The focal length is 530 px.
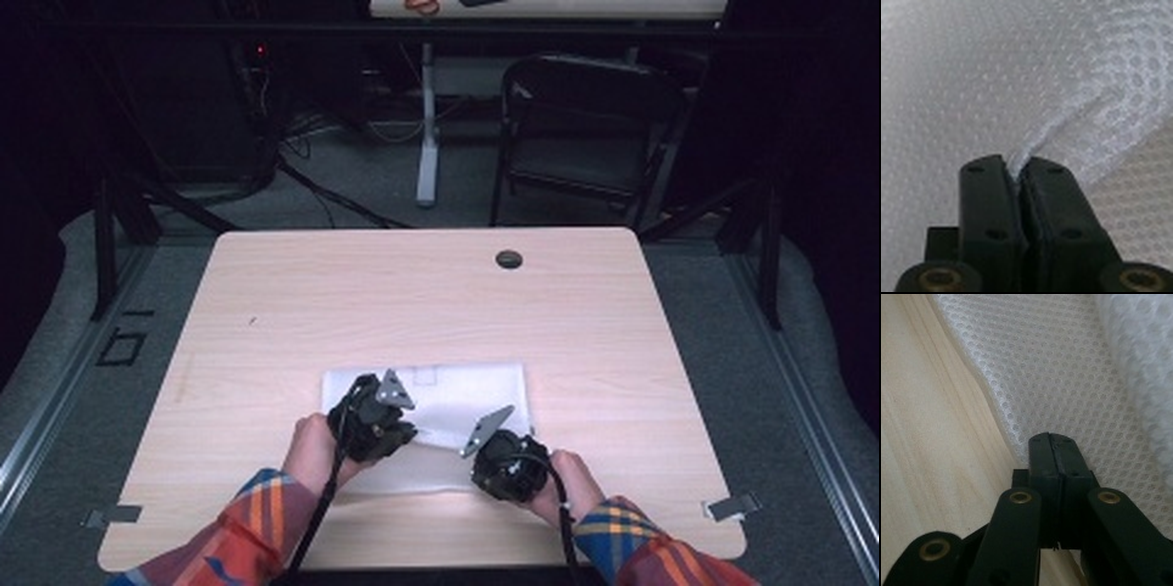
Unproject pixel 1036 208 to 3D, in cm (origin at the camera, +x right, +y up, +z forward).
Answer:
(0.2, -1.1, 9.3)

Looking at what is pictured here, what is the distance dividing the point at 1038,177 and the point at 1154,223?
7.2 cm

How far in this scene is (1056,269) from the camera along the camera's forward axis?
0.081 meters

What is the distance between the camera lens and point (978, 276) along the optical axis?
0.075 m

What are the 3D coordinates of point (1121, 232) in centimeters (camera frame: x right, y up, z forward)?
(2.8, -2.6, 16.0)

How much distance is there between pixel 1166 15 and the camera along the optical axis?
0.136m

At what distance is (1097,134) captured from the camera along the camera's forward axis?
12.8cm

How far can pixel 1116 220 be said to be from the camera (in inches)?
6.35

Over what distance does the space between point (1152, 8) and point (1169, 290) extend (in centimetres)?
8.4

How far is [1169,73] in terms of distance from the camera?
5.24 inches

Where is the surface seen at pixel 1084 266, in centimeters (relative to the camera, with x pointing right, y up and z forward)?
(0.9, -1.9, 8.1)

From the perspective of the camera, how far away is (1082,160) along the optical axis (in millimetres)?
128

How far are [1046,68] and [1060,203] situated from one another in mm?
52

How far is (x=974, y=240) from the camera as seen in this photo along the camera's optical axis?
82 millimetres

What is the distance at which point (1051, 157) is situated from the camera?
126 millimetres

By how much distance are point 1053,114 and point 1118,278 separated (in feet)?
0.192
